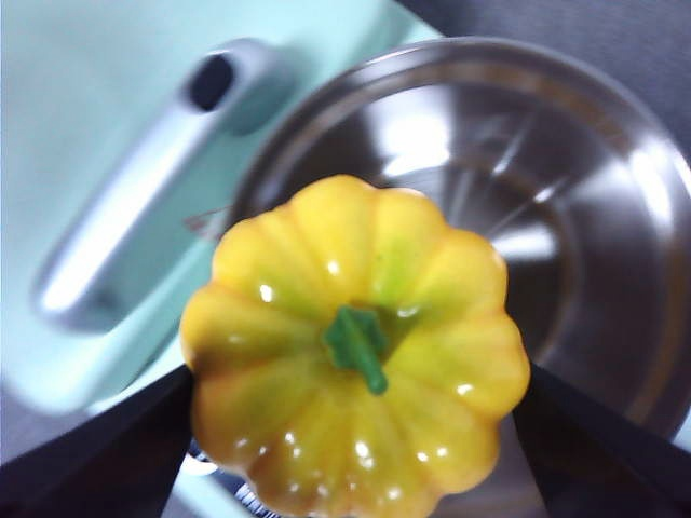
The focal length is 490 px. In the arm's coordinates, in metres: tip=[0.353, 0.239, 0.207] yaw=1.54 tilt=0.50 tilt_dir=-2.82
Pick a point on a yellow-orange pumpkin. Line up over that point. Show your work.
Yellow-orange pumpkin: at (356, 344)
Where the gripper would land: (357, 374)
Offset right in the picture ≈ 0.007 m
Offset up in the picture ≈ 0.011 m
Picture right, in the arm's axes = (cos(yaw), sin(yaw)) = (cos(1.54), sin(1.54)) = (0.031, 1.000)
Picture up, in the arm's axes = (-sin(yaw), cos(yaw)) = (-1.000, 0.031)
Move = offset right × picture right + offset up × picture up = 0.007 × (0.031, 1.000) + 0.011 × (-1.000, 0.031) = (-0.011, 0.007) m
New position = tip + move = (0.353, 0.239) + (-0.011, 0.007) = (0.342, 0.246) m
Distance to move = √((-0.011)² + 0.007²) = 0.013 m
Lined up before the move (within 0.02 m)? 0.013 < 0.02, so yes
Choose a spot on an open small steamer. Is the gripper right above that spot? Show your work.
Open small steamer: at (583, 216)
Where the gripper would land: (357, 374)
Offset right in the picture ≈ 0.072 m
Offset up in the picture ≈ 0.051 m
Picture right, in the arm's axes = (cos(yaw), sin(yaw)) = (cos(1.54), sin(1.54)) = (0.031, 1.000)
Picture up, in the arm's axes = (-sin(yaw), cos(yaw)) = (-1.000, 0.031)
Move = offset right × picture right + offset up × picture up = 0.072 × (0.031, 1.000) + 0.051 × (-1.000, 0.031) = (-0.049, 0.074) m
New position = tip + move = (0.353, 0.239) + (-0.049, 0.074) = (0.304, 0.313) m
Distance to move = √((-0.049)² + 0.074²) = 0.089 m
Lined up (within 0.02 m)? 0.089 ≥ 0.02, so no
